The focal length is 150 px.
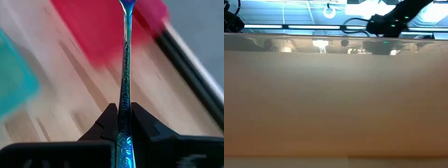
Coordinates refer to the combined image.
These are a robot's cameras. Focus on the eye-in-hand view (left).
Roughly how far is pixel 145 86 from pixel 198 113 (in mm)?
95

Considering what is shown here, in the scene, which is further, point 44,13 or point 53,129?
point 44,13

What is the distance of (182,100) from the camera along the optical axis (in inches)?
9.83

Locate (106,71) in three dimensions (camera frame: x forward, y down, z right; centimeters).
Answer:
(25.0, -2.1, -0.9)

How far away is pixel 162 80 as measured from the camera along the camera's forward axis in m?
0.25

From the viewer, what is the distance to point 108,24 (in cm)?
26.4

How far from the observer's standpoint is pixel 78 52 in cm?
25.3

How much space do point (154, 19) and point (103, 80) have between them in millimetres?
123

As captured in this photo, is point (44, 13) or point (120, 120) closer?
point (120, 120)

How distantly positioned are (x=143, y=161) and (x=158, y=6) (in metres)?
0.21

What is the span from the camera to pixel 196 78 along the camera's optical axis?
0.804ft

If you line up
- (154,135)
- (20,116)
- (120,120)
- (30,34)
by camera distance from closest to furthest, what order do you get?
(154,135)
(120,120)
(20,116)
(30,34)

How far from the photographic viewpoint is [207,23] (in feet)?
3.57

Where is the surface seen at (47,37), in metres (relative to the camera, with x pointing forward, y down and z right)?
(0.255, -0.080, -0.111)

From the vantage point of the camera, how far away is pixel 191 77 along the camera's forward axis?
0.807 ft

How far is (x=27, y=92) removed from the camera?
0.765 ft

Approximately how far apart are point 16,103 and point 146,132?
0.23 m
